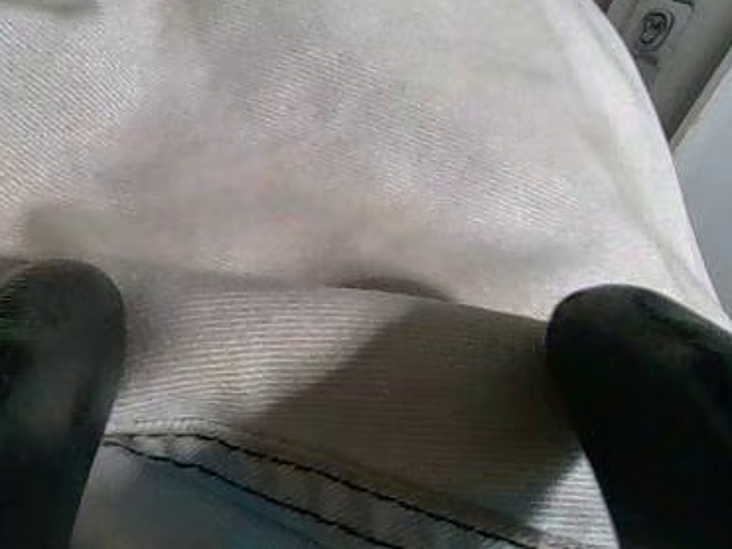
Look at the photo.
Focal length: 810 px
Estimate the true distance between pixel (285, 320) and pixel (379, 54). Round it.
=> About 0.05 metres.
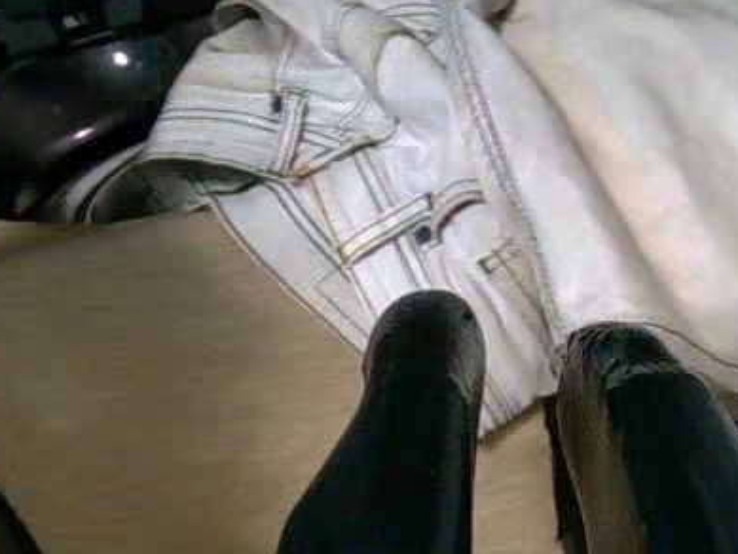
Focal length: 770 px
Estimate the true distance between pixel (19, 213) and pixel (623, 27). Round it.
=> About 0.61 metres.
